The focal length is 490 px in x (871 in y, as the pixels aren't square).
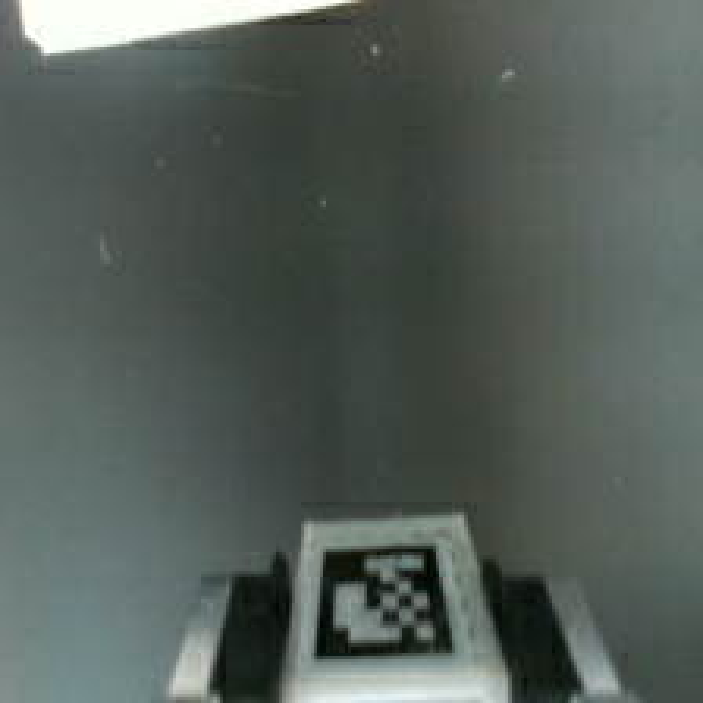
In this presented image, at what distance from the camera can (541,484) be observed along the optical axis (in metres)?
0.122

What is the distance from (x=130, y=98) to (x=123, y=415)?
0.042 m

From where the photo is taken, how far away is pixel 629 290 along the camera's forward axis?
11.5 centimetres

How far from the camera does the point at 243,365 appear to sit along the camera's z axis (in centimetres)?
11.7

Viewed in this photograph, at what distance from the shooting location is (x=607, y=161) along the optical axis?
4.35 inches

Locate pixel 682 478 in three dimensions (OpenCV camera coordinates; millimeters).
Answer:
(80, 18, 121)

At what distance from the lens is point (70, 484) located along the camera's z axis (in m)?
0.122

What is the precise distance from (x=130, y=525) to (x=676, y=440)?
0.440 feet

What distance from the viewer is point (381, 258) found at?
0.114 m

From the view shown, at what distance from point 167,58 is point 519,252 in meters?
0.081

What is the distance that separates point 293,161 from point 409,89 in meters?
0.027

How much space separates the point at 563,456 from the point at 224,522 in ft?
0.274

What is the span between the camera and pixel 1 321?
116mm

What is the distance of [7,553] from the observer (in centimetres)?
12.5

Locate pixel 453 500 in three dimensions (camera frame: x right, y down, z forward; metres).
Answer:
(0.024, 0.022, 0.123)

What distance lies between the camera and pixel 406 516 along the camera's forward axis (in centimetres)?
12.3

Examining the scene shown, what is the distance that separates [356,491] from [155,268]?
5.6 centimetres

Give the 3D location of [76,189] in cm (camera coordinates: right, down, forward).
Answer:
(-6.2, -2.0, 11.1)
